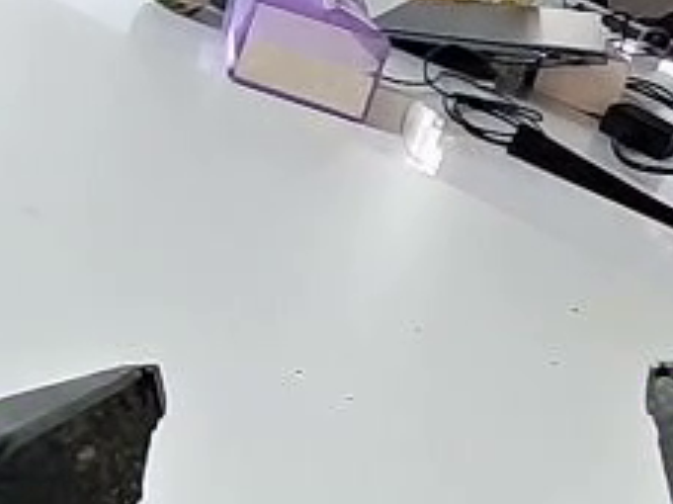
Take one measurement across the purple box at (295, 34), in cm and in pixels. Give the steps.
Actual size: about 10.6 cm
Edge pixels: (230, 12), (385, 64)
Size in the image = sqrt((385 - 230)^2 + (64 - 12)^2) = 163 px
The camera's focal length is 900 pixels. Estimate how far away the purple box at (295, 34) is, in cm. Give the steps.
Distance from the camera = focal length * actual size / size in the image = 900 * 10.6 / 163 = 58.5 cm
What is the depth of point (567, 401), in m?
0.39
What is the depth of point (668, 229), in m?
0.69
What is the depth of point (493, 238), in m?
0.53
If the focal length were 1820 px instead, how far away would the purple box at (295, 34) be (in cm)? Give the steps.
Distance from the camera = focal length * actual size / size in the image = 1820 * 10.6 / 163 = 118.4 cm
